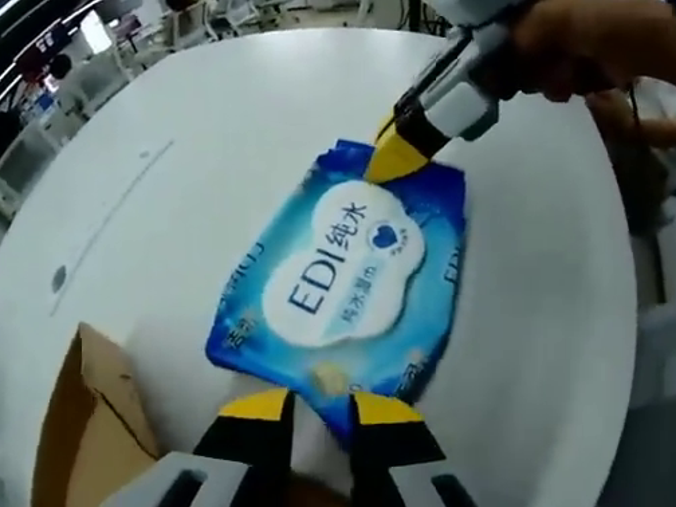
Prompt: Find the distance between the surface at <192, 39> and the camera. In cm, please. Answer in JSON.
Response: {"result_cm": 169.4}

Prompt: Which is closest to the camera between the surface at <382, 376> and the surface at <361, 212>? Answer in JSON.
Response: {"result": "surface at <382, 376>"}

Prompt: Q: distance between the surface at <124, 384> and the surface at <192, 441> (cm)? Answer in JSON.
Response: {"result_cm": 7.0}

Prompt: Please report the distance between the lens and the surface at <411, 252>. In cm, please. Answer in JSON.
Response: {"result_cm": 15.8}

